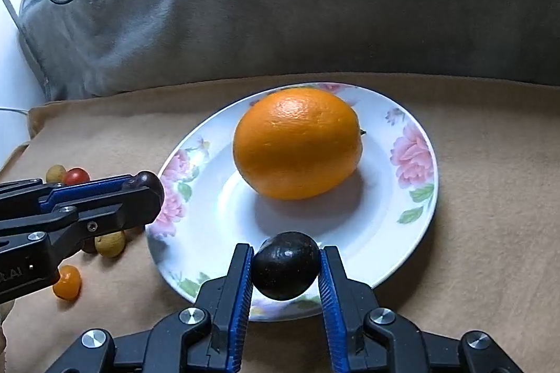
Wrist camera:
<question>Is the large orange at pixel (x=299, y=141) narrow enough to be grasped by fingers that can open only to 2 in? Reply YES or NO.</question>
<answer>NO</answer>
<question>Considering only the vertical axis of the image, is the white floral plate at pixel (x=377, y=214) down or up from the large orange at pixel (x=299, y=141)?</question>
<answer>down</answer>
